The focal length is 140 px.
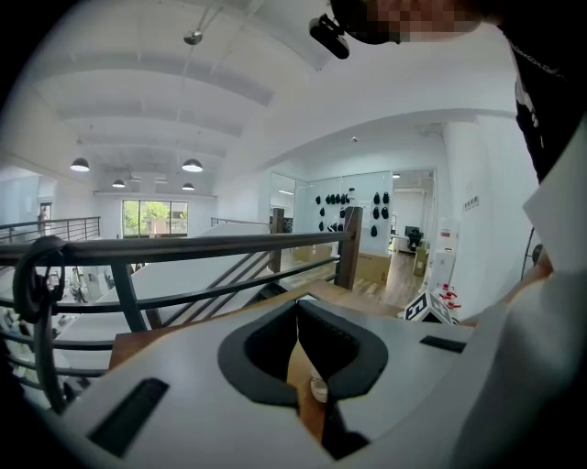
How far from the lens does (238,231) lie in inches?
79.90

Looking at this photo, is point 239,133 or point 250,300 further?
point 239,133

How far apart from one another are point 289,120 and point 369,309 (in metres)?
2.601

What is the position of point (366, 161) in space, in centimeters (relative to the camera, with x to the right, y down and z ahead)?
(171.3, -171.1, 286.4)

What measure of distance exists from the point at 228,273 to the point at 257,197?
1.942 metres

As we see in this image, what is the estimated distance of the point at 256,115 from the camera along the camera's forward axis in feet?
8.989

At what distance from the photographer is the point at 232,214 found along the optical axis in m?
4.229

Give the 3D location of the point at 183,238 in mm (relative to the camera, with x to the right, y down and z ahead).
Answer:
(-382, 18, 405)

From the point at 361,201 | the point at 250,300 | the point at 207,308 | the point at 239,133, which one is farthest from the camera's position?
the point at 239,133

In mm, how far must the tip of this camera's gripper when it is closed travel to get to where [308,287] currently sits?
656

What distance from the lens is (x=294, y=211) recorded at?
405.0cm

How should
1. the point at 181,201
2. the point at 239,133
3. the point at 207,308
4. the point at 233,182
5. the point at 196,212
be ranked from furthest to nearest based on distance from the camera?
1. the point at 196,212
2. the point at 181,201
3. the point at 233,182
4. the point at 239,133
5. the point at 207,308

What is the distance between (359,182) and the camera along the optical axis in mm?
3032

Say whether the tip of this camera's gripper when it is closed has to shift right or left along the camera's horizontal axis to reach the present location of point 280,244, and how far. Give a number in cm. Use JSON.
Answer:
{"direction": "left", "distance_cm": 7.9}

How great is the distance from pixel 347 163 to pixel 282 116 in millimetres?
1989

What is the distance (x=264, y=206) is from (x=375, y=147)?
118.64 inches

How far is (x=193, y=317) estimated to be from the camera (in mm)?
1500

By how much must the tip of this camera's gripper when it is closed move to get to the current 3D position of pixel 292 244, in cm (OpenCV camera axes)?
(-2.0, 0.5, 63.6)

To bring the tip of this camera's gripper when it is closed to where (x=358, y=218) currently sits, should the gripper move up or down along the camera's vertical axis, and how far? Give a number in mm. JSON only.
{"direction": "up", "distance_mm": 204}

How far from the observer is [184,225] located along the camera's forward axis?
5.015 m

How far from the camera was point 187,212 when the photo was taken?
4.977m

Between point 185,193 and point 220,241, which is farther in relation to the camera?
point 185,193

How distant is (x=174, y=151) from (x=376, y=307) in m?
6.001

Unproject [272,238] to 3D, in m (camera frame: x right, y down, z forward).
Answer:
(-0.103, 0.025, 0.660)

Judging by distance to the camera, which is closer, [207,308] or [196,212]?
[207,308]

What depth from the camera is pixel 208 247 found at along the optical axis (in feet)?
1.494

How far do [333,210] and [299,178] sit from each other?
1438mm
